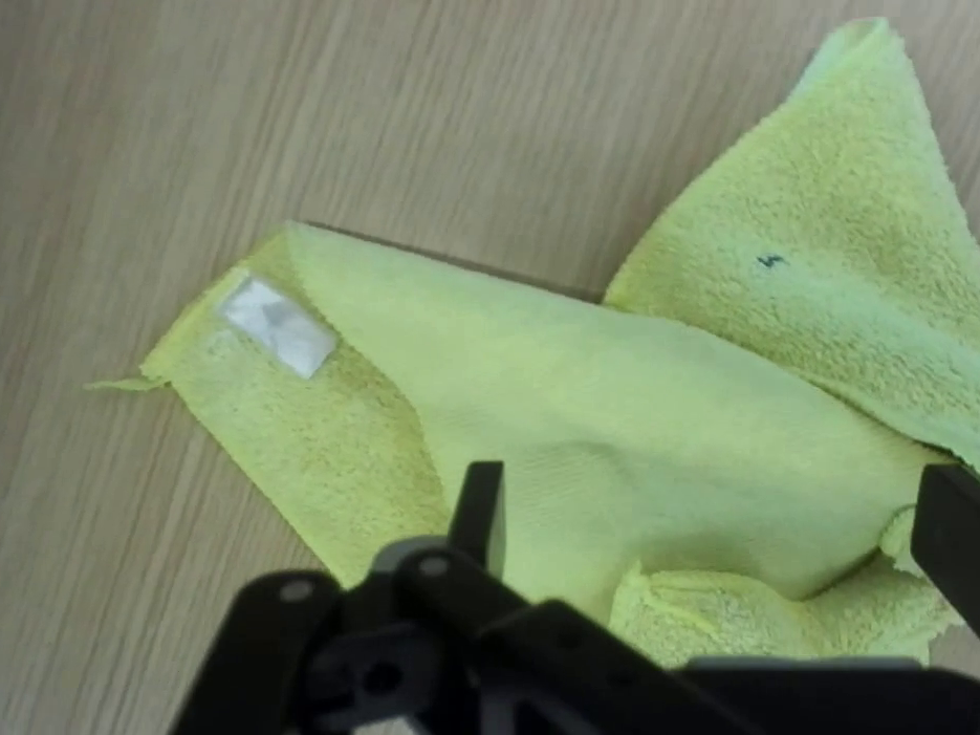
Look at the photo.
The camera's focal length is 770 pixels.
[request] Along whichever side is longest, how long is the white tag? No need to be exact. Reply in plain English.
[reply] Probably 37 millimetres.
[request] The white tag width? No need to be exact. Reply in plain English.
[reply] Just about 17 millimetres.
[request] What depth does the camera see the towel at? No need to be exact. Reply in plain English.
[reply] 203 millimetres from the camera.
